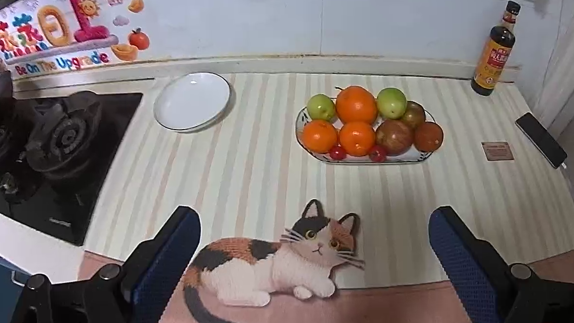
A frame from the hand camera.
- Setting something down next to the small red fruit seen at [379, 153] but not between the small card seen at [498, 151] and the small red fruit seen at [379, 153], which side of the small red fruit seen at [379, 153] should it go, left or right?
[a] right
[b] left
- b
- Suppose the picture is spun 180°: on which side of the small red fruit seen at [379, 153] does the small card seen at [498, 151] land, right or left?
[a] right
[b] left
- b
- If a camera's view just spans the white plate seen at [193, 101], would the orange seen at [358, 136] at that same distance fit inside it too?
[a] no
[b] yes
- b
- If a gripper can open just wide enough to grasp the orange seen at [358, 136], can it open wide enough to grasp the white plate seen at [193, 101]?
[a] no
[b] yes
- a
